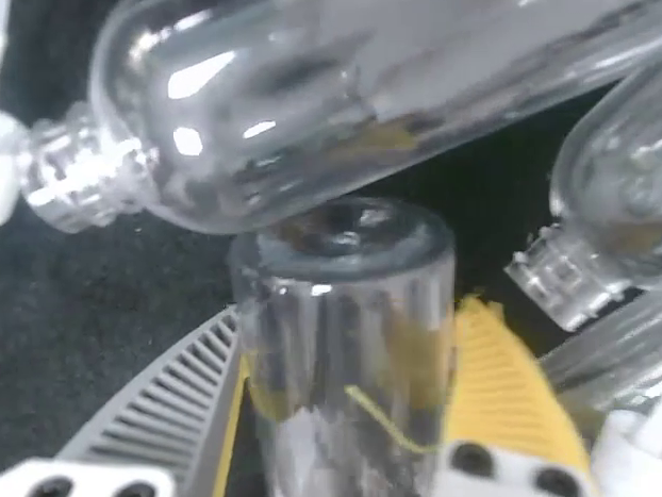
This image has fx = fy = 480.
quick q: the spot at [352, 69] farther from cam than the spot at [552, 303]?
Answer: No.
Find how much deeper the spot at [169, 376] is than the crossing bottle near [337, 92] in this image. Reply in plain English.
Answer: How much farther the spot at [169, 376] is than the crossing bottle near [337, 92] from the camera: 2.2 cm.
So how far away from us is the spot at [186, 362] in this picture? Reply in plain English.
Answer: The camera is separated from the spot at [186, 362] by 10.2 cm.
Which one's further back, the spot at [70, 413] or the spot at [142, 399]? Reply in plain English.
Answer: From the camera's viewpoint, the farther of the spot at [70, 413] and the spot at [142, 399] is the spot at [70, 413].
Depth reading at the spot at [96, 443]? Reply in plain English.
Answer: Seen from the camera, the spot at [96, 443] lies at a depth of 8.0 cm.
